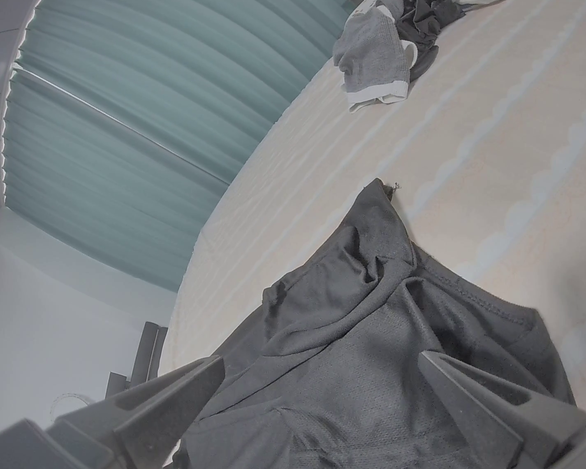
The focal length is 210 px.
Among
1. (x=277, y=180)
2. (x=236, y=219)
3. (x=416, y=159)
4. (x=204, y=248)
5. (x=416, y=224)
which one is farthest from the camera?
(x=204, y=248)

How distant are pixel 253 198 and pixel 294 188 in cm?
26.0

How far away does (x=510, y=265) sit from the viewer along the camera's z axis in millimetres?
86

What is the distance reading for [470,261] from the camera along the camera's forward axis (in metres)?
0.109

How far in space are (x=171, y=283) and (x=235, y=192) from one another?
6.143 feet

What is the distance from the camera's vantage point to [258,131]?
147.4 centimetres

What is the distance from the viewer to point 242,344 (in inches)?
11.14

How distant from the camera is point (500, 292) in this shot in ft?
0.281

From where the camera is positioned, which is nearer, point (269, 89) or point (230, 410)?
point (230, 410)

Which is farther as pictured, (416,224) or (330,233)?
(330,233)

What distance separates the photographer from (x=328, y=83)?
2.143 feet

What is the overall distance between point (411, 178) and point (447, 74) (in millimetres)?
182

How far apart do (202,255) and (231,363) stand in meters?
0.810

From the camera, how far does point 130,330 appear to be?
183.8 cm

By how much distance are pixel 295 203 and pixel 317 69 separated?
4.525 feet

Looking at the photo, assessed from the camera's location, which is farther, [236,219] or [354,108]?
[236,219]

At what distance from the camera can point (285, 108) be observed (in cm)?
137.8

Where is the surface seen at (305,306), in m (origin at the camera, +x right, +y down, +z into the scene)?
(0.012, 0.073, 0.210)

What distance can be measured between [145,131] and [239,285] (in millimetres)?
1613

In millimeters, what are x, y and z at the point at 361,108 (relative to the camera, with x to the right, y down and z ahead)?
(119, -231, 345)

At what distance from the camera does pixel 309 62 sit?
3.952ft

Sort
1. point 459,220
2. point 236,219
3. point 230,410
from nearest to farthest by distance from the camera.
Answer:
point 459,220
point 230,410
point 236,219

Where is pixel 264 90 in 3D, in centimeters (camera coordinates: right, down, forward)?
(-20.7, -97.1, 129.8)
